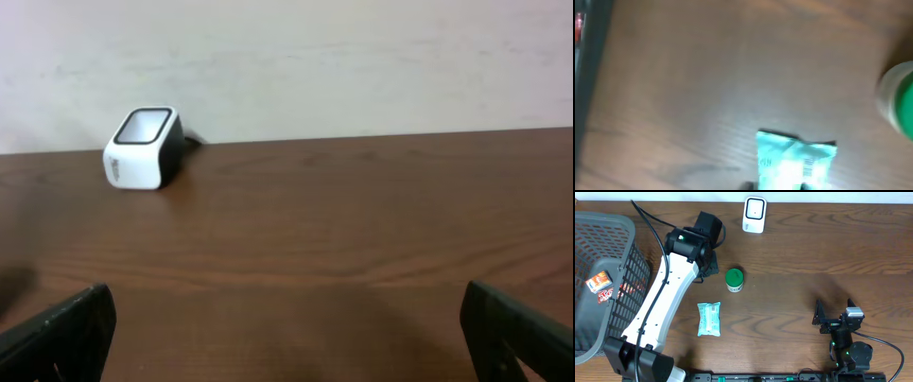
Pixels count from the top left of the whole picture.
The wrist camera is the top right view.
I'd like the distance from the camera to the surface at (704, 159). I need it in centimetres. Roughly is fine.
33 centimetres
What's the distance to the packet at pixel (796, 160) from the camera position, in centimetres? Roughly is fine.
30 centimetres
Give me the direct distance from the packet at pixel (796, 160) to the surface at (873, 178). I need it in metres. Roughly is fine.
0.09 metres
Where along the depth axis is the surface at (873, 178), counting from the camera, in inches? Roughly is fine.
11 inches
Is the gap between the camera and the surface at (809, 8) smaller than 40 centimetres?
yes
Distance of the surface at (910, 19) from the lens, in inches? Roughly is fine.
10 inches
